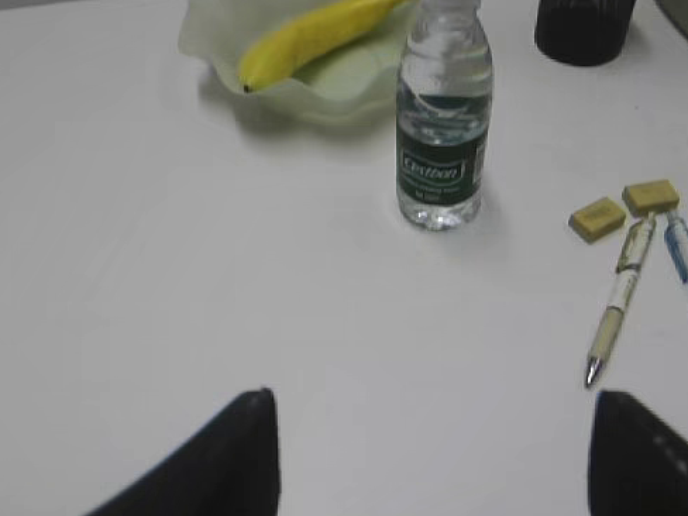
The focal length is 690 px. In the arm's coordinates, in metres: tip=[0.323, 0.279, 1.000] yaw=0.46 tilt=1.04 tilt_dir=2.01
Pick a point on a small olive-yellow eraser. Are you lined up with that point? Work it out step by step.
Small olive-yellow eraser: pixel (656, 195)
Spot straight below the gripper: below the image
Error right in the image ≈ 0.169 m
Error up in the image ≈ 0.285 m
Image right, in the arm's axes = (cos(yaw), sin(yaw)) = (cos(0.46), sin(0.46)) = (0.896, 0.444)
Image up, in the arm's axes = (-sin(yaw), cos(yaw)) = (-0.444, 0.896)
Move = error right * image right + error up * image up = 0.169 * (0.896, 0.444) + 0.285 * (-0.444, 0.896) = (0.025, 0.330) m
Target = tip + move = (0.323, 0.279) + (0.025, 0.330) = (0.348, 0.609) m
Distance to move = sqrt(0.025^2 + 0.330^2) = 0.331 m
Lined up (within 0.02 m)? 0.331 >= 0.02, so no
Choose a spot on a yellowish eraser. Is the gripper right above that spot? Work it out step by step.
Yellowish eraser: pixel (602, 216)
Spot straight below the gripper: below the image
Error right in the image ≈ 0.130 m
Error up in the image ≈ 0.265 m
Image right, in the arm's axes = (cos(yaw), sin(yaw)) = (cos(0.46), sin(0.46)) = (0.896, 0.444)
Image up, in the arm's axes = (-sin(yaw), cos(yaw)) = (-0.444, 0.896)
Move = error right * image right + error up * image up = 0.130 * (0.896, 0.444) + 0.265 * (-0.444, 0.896) = (-0.001, 0.295) m
Target = tip + move = (0.323, 0.279) + (-0.001, 0.295) = (0.322, 0.574) m
Distance to move = sqrt((-0.001)^2 + 0.295^2) = 0.295 m
Lined up (within 0.02 m)? 0.295 >= 0.02, so no
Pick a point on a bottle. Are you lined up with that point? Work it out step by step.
Bottle: pixel (446, 81)
Spot straight below the gripper: below the image
Error right in the image ≈ 0.017 m
Error up in the image ≈ 0.271 m
Image right, in the arm's axes = (cos(yaw), sin(yaw)) = (cos(0.46), sin(0.46)) = (0.896, 0.444)
Image up, in the arm's axes = (-sin(yaw), cos(yaw)) = (-0.444, 0.896)
Move = error right * image right + error up * image up = 0.017 * (0.896, 0.444) + 0.271 * (-0.444, 0.896) = (-0.105, 0.250) m
Target = tip + move = (0.323, 0.279) + (-0.105, 0.250) = (0.218, 0.529) m
Distance to move = sqrt((-0.105)^2 + 0.250^2) = 0.271 m
Lined up (within 0.02 m)? 0.271 >= 0.02, so no
